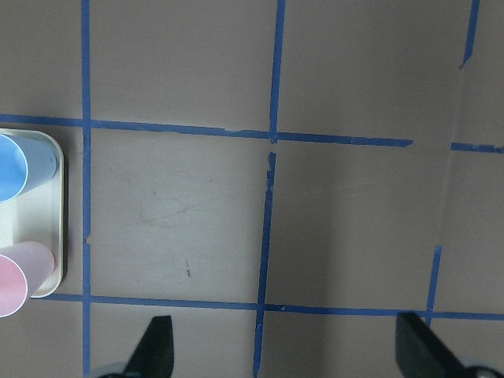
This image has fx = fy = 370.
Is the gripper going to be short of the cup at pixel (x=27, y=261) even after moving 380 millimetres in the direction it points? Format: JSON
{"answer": false}
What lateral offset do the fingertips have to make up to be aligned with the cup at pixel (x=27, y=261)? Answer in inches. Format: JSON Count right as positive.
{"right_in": -11.1}
